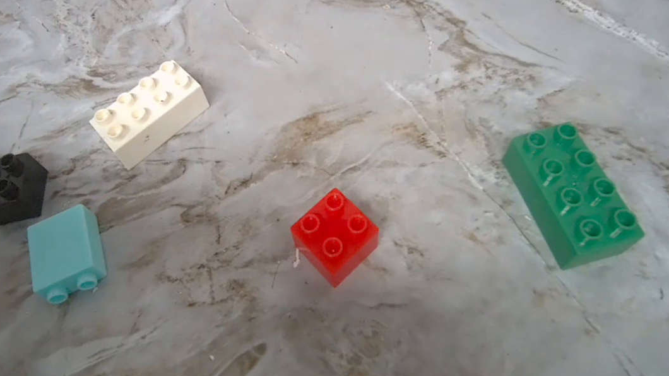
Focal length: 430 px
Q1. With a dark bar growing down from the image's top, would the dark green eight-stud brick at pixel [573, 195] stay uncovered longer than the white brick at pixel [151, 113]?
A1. yes

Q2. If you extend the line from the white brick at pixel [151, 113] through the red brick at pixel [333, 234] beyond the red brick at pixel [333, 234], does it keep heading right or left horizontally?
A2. right

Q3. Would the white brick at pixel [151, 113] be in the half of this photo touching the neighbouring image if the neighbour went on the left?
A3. yes

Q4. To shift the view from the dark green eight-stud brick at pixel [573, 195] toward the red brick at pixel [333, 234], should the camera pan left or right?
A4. left

